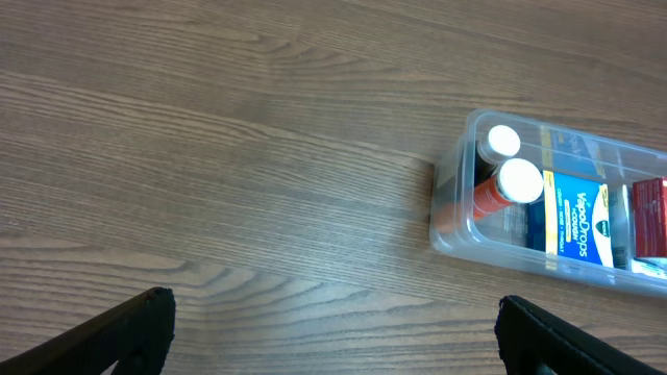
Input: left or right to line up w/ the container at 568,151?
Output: Right.
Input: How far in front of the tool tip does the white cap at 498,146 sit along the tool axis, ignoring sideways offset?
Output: 20.3 centimetres.
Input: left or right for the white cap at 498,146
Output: Right.
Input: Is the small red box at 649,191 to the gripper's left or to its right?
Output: Right.
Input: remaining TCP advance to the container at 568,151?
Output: 25.8 centimetres.
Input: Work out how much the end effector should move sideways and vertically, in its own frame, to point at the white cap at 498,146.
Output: Right by 13.9 centimetres, down by 2.2 centimetres.
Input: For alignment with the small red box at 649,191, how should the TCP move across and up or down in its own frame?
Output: Right by 33.3 centimetres, down by 8.6 centimetres.
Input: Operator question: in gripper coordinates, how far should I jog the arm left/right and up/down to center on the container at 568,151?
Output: Right by 24.1 centimetres, down by 4.6 centimetres.
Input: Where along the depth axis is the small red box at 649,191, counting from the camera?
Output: 35.4 centimetres.
